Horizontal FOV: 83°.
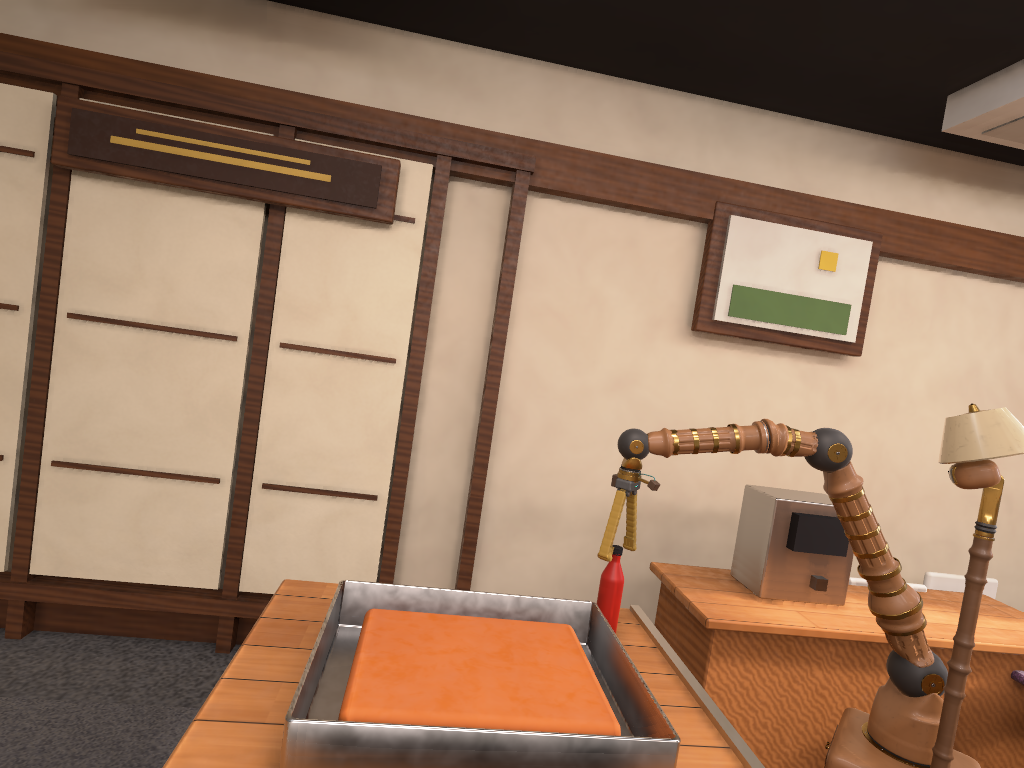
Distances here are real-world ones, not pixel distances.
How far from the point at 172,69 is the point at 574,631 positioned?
299.8 cm

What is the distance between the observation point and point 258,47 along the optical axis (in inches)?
112.09

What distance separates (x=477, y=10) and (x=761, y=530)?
264.7cm

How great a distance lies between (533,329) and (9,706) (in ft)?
9.026

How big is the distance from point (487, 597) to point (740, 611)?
121.1 centimetres

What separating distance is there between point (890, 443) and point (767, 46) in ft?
7.646

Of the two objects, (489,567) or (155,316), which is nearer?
(155,316)

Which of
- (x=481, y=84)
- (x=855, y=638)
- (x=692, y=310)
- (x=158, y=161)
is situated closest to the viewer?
(x=855, y=638)

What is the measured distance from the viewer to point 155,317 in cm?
274.5

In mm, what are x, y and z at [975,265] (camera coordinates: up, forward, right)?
(681, 3331, 2665)

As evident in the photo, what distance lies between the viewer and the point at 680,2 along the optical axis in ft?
7.871

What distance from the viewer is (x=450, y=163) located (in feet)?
9.413

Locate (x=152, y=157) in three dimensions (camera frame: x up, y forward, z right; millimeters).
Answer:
(1013, 2593, -1608)

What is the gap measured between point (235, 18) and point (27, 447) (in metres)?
2.274

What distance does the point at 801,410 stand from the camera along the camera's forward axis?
3360 mm

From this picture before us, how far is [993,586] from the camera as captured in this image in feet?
10.319

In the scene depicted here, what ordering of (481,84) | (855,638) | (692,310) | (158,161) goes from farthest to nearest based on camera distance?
(692,310), (481,84), (158,161), (855,638)

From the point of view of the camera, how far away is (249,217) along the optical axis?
9.085 feet

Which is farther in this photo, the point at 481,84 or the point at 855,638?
the point at 481,84

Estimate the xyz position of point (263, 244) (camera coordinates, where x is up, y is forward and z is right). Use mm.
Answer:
(701, 2913, -1249)

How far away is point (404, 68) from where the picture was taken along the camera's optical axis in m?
2.943

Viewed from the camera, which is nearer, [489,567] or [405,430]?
[405,430]

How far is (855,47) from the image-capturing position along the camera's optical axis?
2.530 meters
